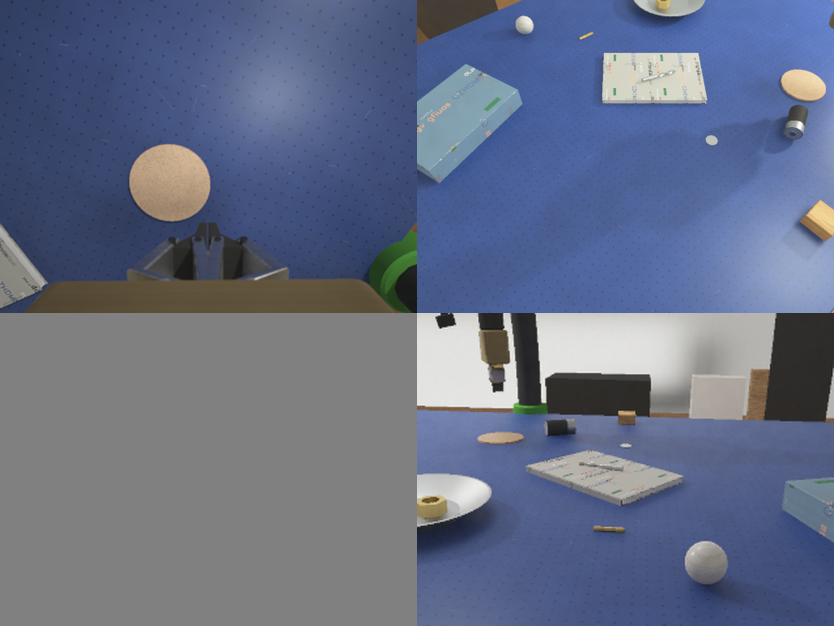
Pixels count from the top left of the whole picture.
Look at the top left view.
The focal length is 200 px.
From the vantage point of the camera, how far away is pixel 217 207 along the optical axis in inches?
9.21

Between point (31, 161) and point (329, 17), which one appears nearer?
point (329, 17)

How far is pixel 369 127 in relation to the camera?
0.691 feet

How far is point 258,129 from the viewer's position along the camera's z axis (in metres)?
0.213

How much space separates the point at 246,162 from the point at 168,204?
0.100 metres

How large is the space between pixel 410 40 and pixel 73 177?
0.373 metres

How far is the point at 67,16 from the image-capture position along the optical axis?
0.192 m

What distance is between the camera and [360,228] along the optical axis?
0.237m

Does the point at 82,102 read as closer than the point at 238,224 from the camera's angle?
Yes

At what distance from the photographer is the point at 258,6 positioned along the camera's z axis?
187 millimetres

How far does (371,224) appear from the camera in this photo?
236mm

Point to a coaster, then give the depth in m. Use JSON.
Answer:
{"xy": [170, 183], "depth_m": 0.224}

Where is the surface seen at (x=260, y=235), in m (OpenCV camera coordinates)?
(0.062, 0.094, 0.241)

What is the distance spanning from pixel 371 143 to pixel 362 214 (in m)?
0.084

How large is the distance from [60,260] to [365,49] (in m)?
0.416

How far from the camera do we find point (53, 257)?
0.253 m

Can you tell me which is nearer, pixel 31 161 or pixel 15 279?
pixel 31 161

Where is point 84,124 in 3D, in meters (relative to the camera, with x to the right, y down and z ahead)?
(-0.132, -0.034, 0.215)
